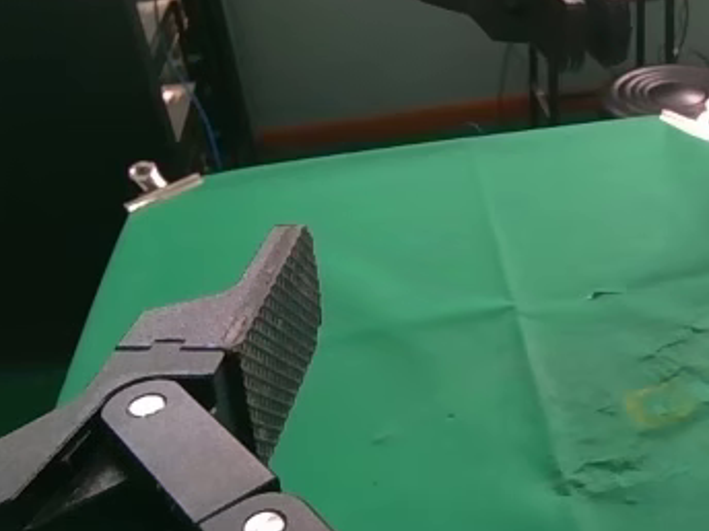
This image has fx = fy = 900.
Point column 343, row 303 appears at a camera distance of 0.73 m.
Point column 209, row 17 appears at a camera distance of 2.17 m.
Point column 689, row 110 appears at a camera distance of 1.55 m.
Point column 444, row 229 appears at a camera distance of 0.79 m.
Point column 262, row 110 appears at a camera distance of 2.46 m.
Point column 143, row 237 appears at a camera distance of 0.85 m.
